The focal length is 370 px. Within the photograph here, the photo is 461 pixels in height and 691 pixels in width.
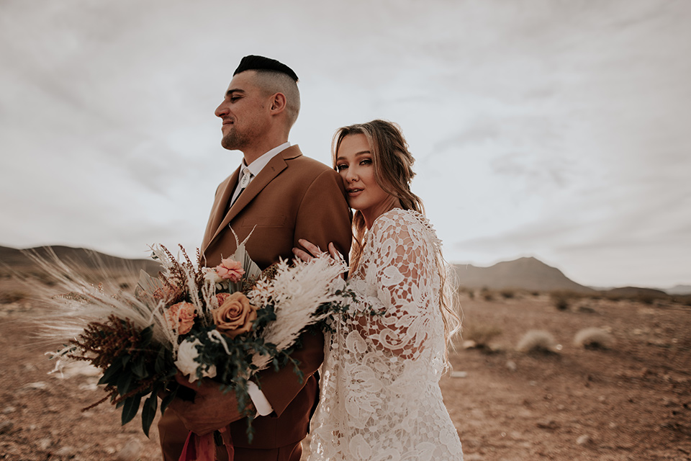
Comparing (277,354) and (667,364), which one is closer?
(277,354)

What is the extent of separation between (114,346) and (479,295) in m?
22.1

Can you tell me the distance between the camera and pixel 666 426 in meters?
5.33

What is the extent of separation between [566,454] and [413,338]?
4.12m

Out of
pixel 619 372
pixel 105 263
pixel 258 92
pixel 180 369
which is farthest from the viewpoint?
pixel 619 372

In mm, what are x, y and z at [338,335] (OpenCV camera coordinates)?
(-38, 581, 2068)

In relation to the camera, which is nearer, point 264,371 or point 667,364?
point 264,371

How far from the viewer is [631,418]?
5.62 meters

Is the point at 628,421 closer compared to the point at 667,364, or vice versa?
the point at 628,421

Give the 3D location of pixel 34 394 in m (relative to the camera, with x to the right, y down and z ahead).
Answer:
(-4.22, 2.23, 5.07)

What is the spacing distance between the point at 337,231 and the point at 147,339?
3.64 feet

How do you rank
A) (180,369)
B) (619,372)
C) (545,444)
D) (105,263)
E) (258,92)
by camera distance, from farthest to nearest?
(619,372)
(545,444)
(258,92)
(105,263)
(180,369)

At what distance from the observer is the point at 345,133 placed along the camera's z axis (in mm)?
2764

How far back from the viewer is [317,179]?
2.28 m

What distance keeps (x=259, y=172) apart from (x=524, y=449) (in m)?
4.79

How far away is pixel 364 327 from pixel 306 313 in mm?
524

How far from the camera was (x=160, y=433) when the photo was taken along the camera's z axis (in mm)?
2211

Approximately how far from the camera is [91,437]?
4.18 m

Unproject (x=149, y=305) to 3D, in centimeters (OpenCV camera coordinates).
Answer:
(-86, 33, 164)

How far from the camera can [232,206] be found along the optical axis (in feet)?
7.68

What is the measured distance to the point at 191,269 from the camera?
170cm

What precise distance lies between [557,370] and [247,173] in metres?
8.20

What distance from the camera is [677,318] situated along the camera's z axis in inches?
537
